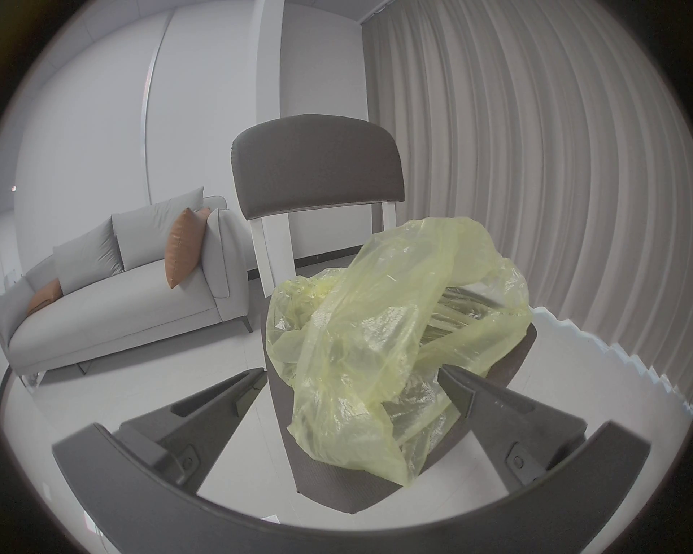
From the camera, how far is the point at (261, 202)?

0.32 m.

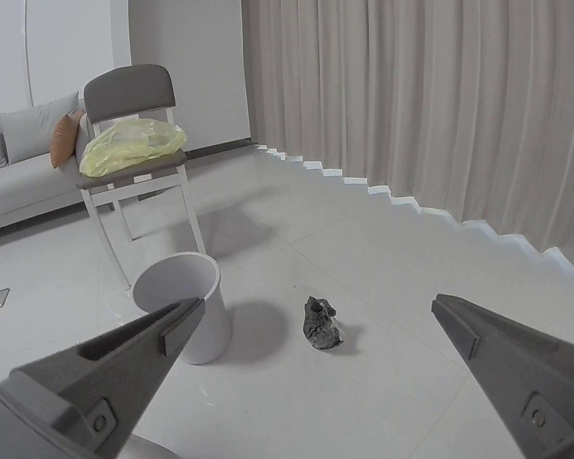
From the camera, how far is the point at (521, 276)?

0.71 m.

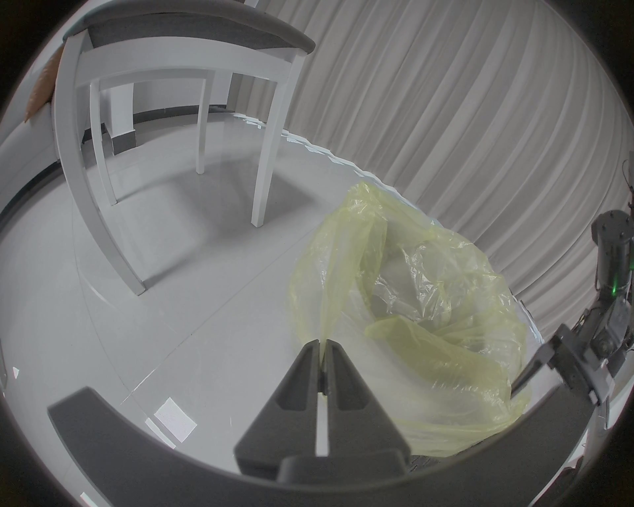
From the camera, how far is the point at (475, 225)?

0.97 m.

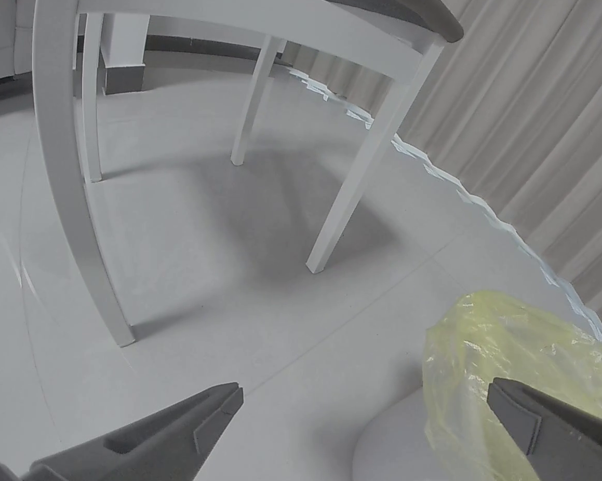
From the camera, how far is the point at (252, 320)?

0.40 m.

